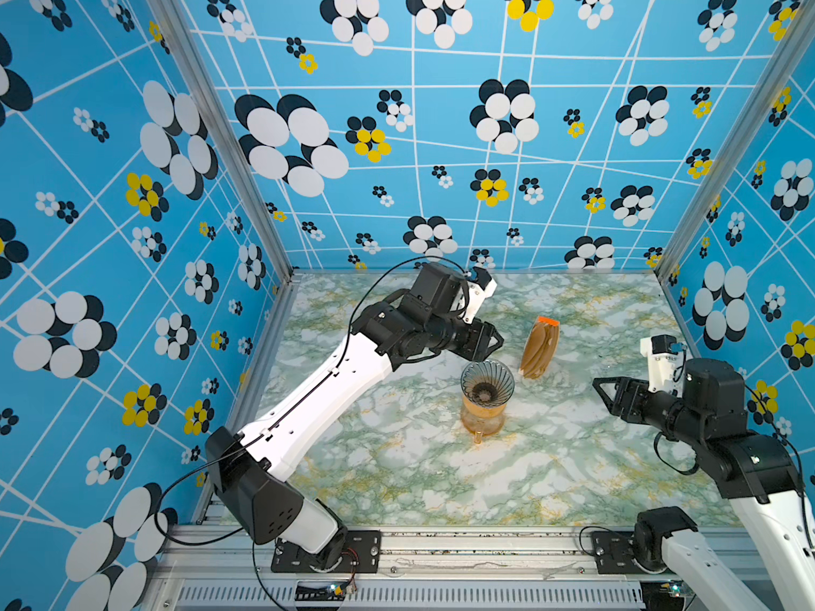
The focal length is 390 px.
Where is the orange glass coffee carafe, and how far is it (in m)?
(487, 427), 0.916 m
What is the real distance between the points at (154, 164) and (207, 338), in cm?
37.3
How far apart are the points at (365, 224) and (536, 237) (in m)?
0.51
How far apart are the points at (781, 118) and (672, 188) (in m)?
0.25
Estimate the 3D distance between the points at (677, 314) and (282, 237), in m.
1.20
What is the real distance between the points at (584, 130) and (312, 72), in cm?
62.1
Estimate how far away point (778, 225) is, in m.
0.82
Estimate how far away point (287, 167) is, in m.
1.00
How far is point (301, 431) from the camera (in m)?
0.43
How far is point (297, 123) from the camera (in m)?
0.91
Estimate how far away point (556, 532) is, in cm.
78.5
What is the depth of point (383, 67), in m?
0.83
